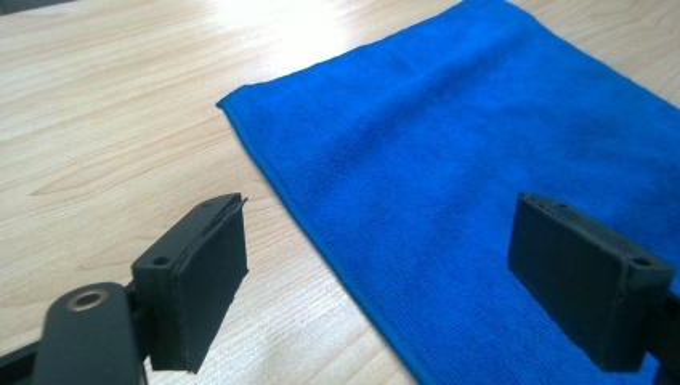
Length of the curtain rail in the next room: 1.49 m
What's the range from the camera to the spot at pixel (47, 47)?
Answer: Approximately 24.8 centimeters
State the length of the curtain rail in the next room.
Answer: 1.49 m
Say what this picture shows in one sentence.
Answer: A blue cloth lies on a light wood-grain surface, with the dark jaws of a gripper in the foreground.
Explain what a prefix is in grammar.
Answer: A prefix is a group of letters added to the start of a word to change its meaning, such as "un" in "unhappy".
Work out how far the cloth at (481, 121) is from the camera's viewpoint.
Answer: Approximately 24.4 centimeters
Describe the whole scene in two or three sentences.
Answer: A bright blue cloth is spread out on a pale wood-grain surface, with one of its corners pointing toward the left. Two black gripper jaws reach in from the lower left and lower right. Light reflects off the surface near the top of the view.
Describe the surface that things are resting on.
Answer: It is a light-coloured surface with a wood-grain pattern.
